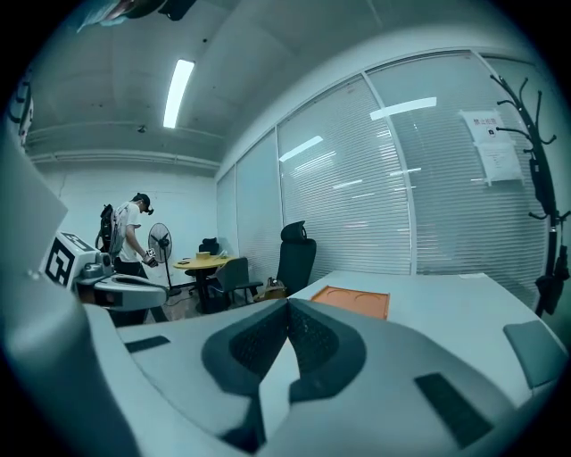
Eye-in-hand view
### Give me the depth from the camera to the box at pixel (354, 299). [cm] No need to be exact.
Approx. 40 centimetres.

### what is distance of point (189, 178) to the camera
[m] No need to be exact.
Approx. 2.62 metres.

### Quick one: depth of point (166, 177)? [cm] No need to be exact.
Approx. 226 centimetres.

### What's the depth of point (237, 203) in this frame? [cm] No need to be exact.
Approx. 215 centimetres.

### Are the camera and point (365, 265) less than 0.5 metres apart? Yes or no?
No.

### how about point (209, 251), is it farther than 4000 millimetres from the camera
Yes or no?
No.

